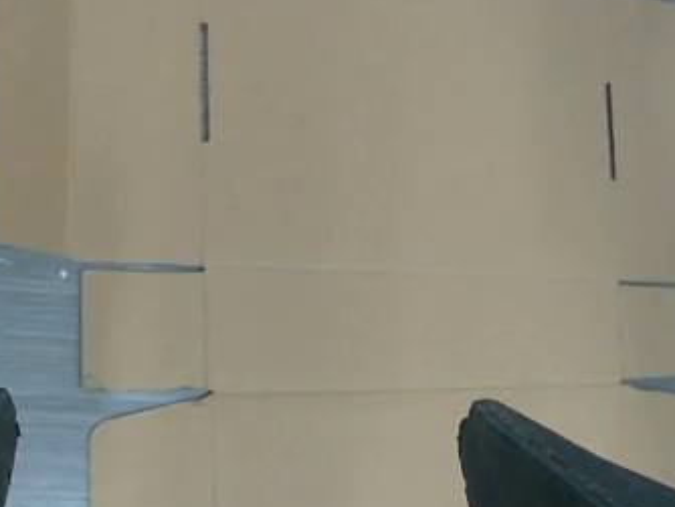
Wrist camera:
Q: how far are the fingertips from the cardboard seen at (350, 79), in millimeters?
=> 306 mm
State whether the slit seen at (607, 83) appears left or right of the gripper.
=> right
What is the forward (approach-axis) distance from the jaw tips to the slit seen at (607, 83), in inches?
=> 13.0 in
